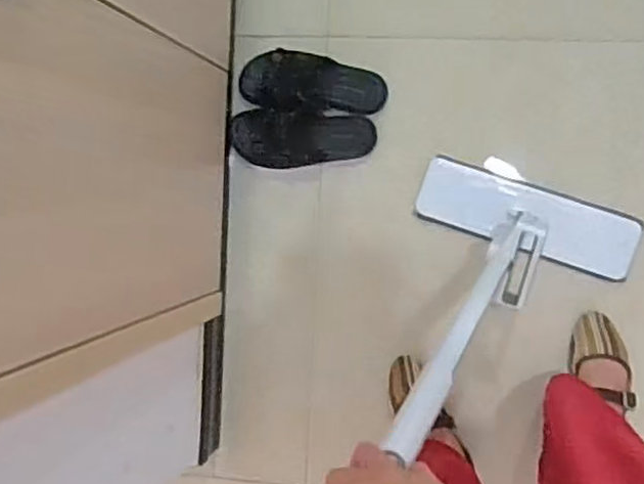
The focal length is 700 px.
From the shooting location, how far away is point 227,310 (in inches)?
50.51

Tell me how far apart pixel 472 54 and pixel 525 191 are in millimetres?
239

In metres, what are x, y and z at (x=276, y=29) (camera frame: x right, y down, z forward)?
(-0.080, -0.375, 1.232)

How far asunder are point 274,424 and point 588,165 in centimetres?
69.1

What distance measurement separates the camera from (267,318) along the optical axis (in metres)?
1.246

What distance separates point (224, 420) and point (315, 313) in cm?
26.4

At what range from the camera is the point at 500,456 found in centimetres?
114.1

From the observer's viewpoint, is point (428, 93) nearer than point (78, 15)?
No

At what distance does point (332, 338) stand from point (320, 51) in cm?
49.2

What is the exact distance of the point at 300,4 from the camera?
122.3 cm

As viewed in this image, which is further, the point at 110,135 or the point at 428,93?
the point at 428,93

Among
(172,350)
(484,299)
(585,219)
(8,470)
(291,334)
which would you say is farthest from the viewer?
(291,334)

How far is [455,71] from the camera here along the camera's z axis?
113.2 cm

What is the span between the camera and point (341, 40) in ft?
3.932

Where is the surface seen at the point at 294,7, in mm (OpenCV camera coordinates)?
(-47, -410, 1224)

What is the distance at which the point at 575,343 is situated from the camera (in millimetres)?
1136

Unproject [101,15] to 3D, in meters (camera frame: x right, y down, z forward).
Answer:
(-0.230, -0.236, 0.736)

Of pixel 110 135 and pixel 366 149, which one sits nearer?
pixel 110 135

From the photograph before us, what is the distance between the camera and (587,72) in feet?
3.532

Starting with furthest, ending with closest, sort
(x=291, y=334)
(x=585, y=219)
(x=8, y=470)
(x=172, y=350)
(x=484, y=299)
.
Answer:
(x=291, y=334) > (x=585, y=219) > (x=172, y=350) > (x=484, y=299) > (x=8, y=470)

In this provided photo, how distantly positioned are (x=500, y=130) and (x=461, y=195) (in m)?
0.124

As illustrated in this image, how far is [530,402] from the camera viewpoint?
3.750 feet

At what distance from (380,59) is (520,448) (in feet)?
2.219
